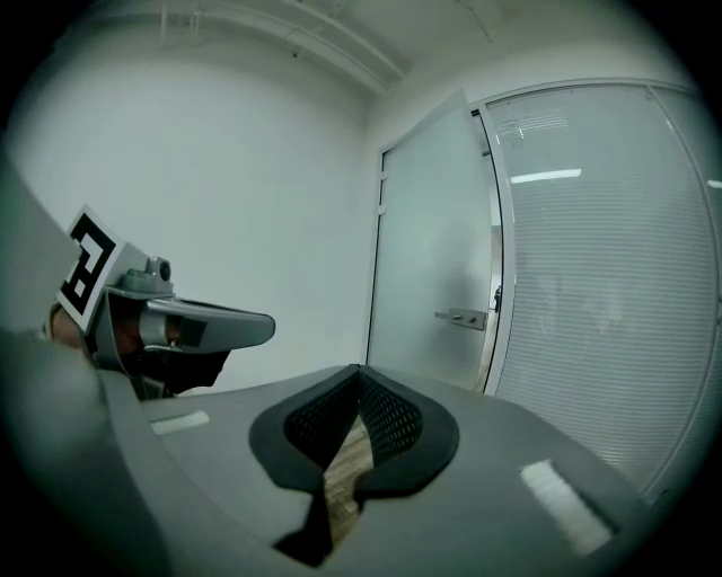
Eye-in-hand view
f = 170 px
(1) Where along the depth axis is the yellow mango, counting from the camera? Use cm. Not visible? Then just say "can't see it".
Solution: can't see it
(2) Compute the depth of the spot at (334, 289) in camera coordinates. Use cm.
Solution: 128.2cm
